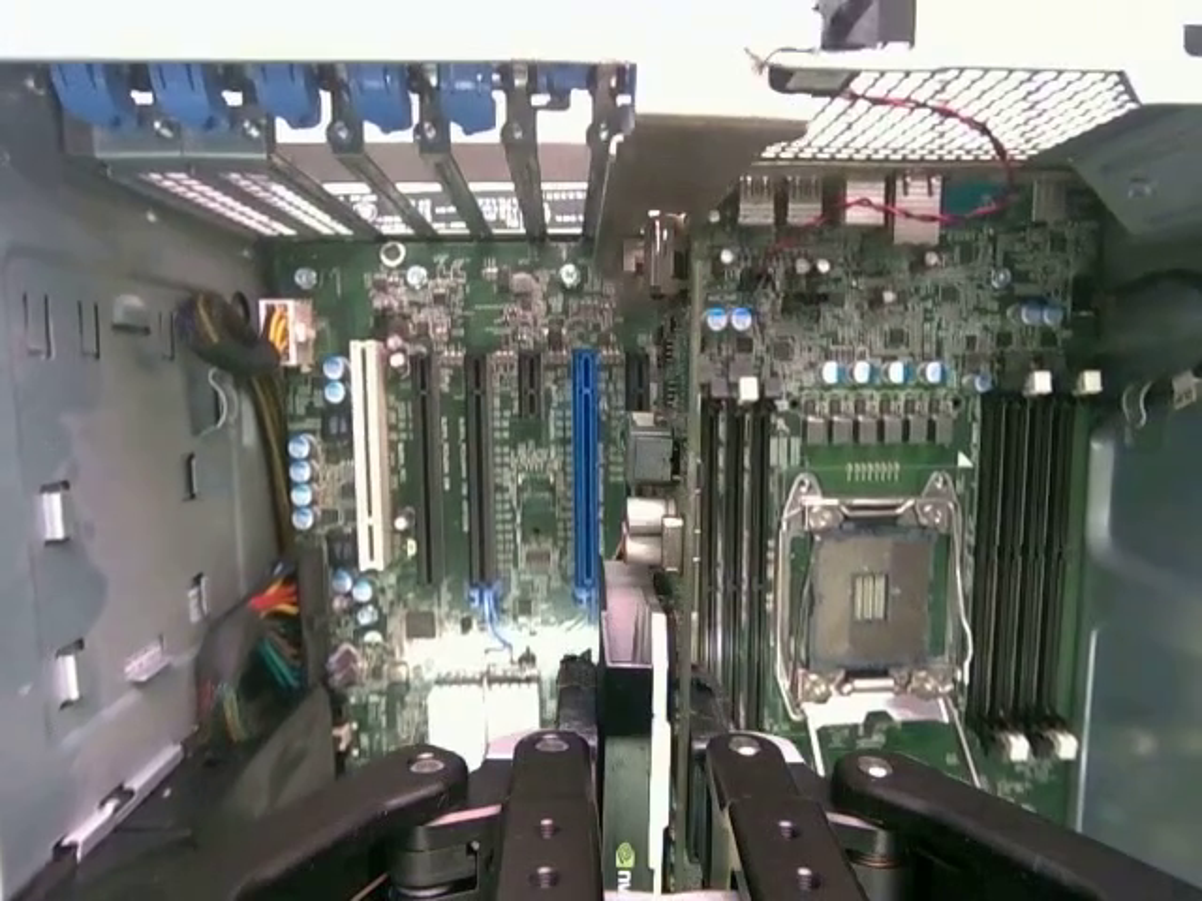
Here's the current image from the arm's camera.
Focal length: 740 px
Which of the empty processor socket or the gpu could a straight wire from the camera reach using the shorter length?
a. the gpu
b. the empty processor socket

a

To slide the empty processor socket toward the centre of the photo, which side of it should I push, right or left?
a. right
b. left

a

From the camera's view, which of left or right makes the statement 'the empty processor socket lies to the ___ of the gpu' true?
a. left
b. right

b

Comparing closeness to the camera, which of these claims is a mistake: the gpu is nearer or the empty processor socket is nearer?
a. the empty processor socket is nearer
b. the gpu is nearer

a

